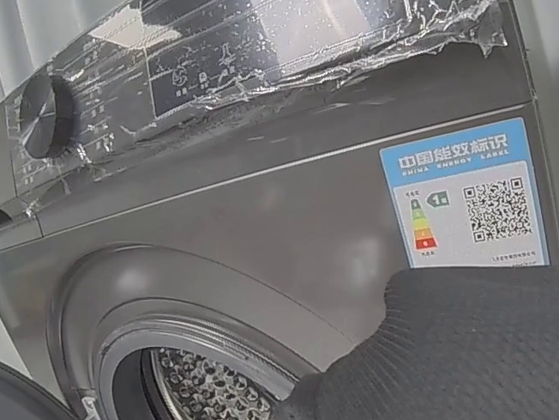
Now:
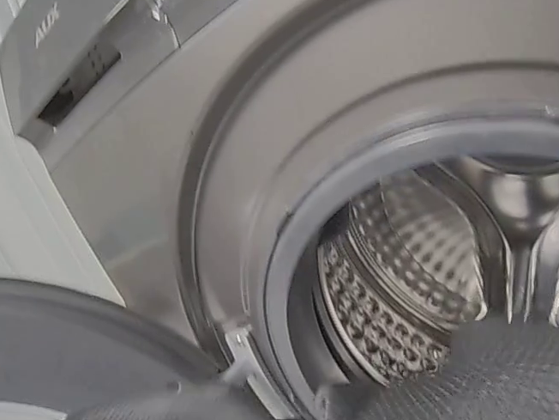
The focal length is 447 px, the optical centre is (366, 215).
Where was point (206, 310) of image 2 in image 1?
[73, 381]
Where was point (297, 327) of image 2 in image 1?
[126, 405]
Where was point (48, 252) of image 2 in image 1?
out of view
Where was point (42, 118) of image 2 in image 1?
out of view
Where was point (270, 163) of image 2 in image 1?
[98, 314]
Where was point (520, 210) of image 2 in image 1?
hidden
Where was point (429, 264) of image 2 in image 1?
hidden
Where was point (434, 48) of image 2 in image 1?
[171, 289]
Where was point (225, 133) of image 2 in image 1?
[73, 288]
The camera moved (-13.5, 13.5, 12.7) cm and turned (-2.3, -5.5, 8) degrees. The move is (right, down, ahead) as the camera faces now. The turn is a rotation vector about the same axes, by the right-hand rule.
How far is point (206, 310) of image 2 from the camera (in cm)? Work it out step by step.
In image 1: (73, 381)
Lens distortion: too large to triangulate
Depth ~ 34.3 cm
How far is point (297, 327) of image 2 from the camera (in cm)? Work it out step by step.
In image 1: (126, 405)
Lens distortion: too large to triangulate
Depth ~ 32.4 cm
